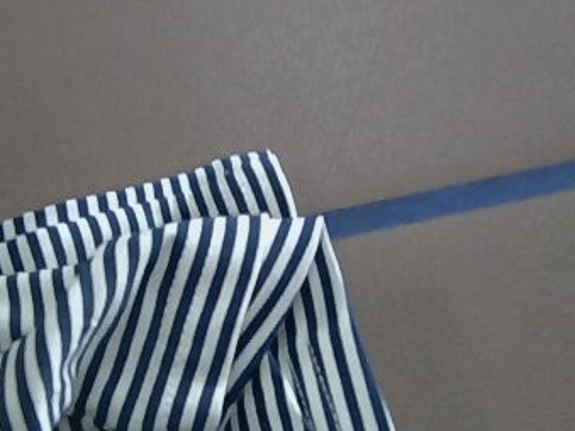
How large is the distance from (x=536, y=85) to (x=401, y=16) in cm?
5.3

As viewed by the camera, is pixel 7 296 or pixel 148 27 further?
pixel 148 27

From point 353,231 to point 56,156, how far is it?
0.10 m

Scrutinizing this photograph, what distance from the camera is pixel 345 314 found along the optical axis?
0.730 ft

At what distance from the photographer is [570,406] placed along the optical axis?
237 mm

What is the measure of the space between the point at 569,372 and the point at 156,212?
133mm

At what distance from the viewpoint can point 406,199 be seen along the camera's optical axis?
0.26 meters

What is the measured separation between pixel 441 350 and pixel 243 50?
123 mm

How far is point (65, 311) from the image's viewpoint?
0.20m

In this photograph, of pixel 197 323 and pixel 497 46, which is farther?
pixel 497 46

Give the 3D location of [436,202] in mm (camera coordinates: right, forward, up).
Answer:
(48, 259, 4)

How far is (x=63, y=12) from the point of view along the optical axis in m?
0.28

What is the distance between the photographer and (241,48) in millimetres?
279

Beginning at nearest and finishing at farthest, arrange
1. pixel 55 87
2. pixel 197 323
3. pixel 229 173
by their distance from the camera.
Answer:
pixel 197 323
pixel 229 173
pixel 55 87

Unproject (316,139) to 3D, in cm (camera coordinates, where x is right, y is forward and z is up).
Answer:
(0.9, 26.6, 2.5)

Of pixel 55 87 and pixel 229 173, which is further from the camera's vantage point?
pixel 55 87

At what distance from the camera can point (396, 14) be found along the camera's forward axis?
0.946 ft

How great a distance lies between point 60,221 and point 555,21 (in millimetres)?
187

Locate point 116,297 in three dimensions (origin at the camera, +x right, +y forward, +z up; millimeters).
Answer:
(-45, 201, -21)

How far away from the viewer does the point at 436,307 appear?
0.804ft

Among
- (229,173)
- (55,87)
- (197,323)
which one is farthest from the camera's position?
(55,87)

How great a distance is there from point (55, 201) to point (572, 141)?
0.566 ft

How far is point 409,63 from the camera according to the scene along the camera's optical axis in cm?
28.0
